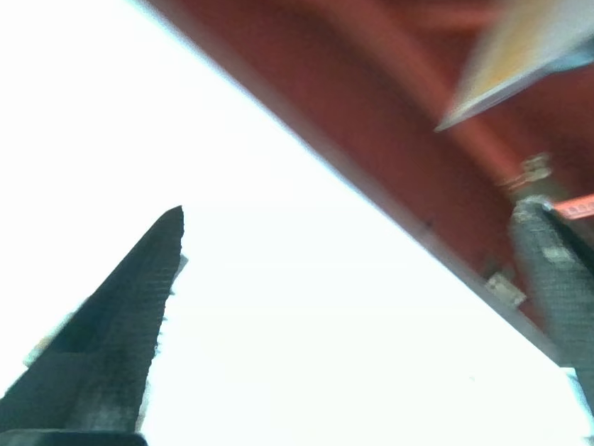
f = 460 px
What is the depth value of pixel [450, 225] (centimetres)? 40.6 cm
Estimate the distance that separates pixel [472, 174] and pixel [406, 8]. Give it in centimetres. 15.2 cm
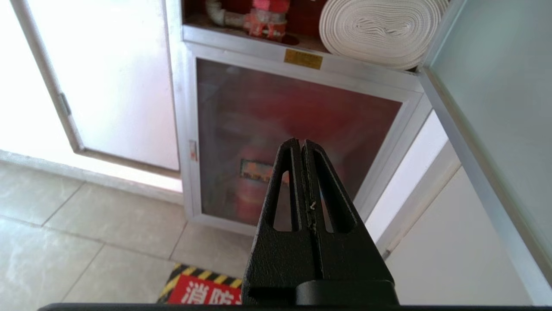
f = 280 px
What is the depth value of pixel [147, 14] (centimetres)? 91.0 cm
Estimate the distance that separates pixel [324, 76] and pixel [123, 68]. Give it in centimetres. 79.3 cm
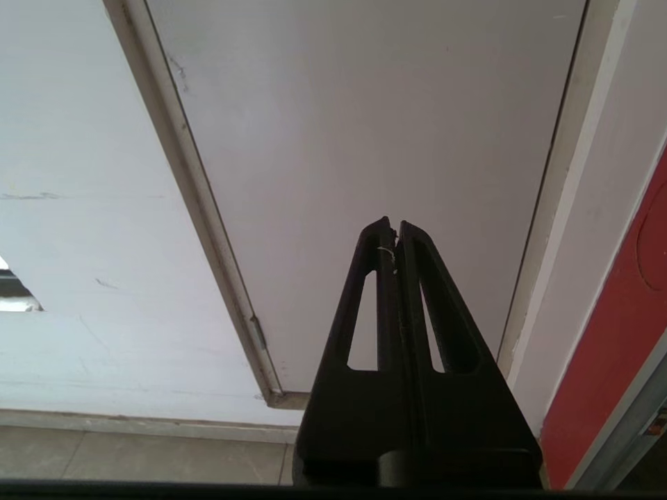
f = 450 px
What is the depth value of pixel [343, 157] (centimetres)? 65.4 cm
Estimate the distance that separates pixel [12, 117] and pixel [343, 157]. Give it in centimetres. 46.4 cm
